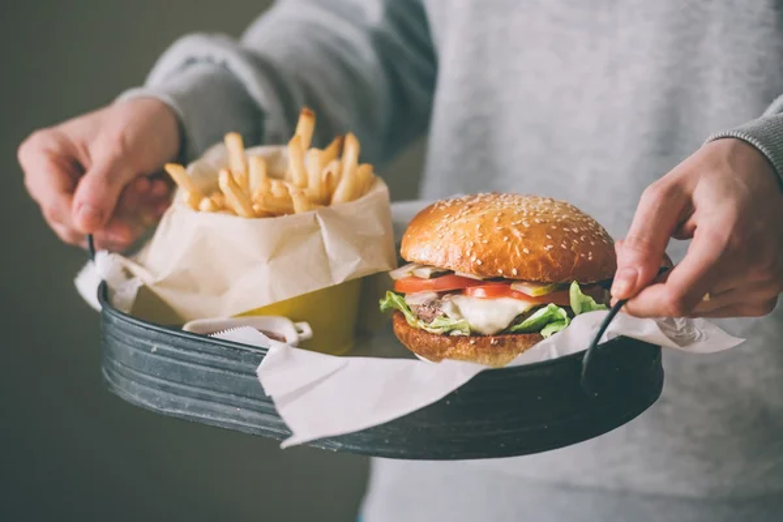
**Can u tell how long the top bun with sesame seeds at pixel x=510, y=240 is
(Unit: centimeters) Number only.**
10.8

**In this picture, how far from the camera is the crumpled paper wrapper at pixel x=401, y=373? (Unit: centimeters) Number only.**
58.0

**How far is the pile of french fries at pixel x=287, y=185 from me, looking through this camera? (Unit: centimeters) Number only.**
73.5

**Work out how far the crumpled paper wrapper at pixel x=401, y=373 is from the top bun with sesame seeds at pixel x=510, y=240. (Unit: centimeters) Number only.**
13.2

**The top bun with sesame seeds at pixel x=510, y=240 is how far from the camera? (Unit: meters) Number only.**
0.683

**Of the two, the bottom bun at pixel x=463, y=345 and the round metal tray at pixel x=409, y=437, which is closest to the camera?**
round metal tray

